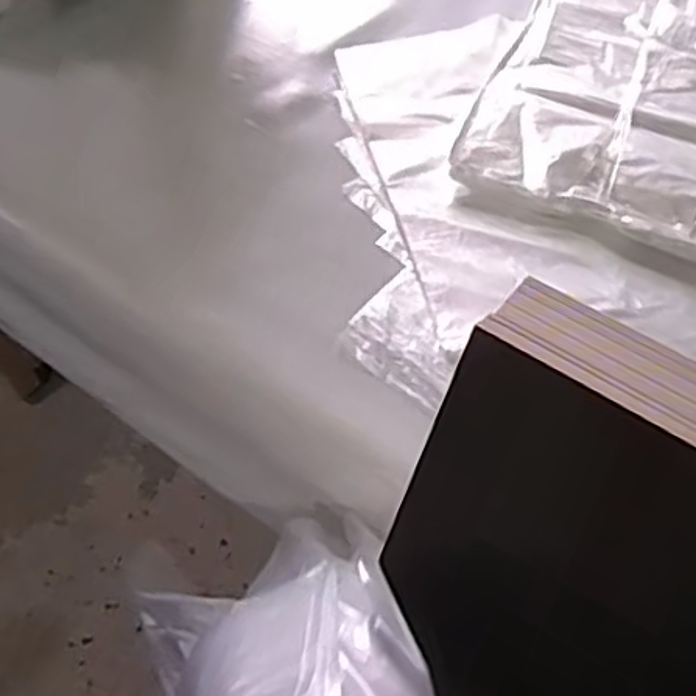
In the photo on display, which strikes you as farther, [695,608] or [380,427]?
[380,427]

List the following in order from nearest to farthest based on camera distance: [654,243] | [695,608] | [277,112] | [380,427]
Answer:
1. [695,608]
2. [380,427]
3. [654,243]
4. [277,112]

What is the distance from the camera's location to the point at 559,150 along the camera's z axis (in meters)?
0.63

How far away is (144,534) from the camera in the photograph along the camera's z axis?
4.360 ft

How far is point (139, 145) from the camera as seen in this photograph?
655 millimetres

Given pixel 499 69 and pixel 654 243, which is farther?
pixel 499 69

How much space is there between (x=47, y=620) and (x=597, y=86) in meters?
1.01

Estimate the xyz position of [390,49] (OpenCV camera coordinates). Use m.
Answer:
(0.036, -0.256, 0.723)

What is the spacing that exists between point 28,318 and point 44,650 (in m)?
0.71

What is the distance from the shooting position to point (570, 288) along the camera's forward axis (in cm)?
59.1

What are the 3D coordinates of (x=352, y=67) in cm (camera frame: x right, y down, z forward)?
(0.4, -23.4, 70.8)

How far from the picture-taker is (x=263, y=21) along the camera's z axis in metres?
0.73

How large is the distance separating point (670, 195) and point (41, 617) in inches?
40.15

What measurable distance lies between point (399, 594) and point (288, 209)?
0.961 ft

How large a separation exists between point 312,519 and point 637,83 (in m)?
0.42

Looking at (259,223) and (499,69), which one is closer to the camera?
(259,223)

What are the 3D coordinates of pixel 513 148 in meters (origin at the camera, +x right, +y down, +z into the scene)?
(0.123, -0.148, 0.637)

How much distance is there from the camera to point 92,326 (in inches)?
24.98

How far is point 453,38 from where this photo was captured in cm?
72.5

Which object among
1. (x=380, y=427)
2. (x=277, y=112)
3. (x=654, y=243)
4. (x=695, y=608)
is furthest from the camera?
(x=277, y=112)

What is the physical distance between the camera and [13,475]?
1345mm

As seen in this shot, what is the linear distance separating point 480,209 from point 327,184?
11.4 cm

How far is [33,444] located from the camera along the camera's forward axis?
4.472 ft
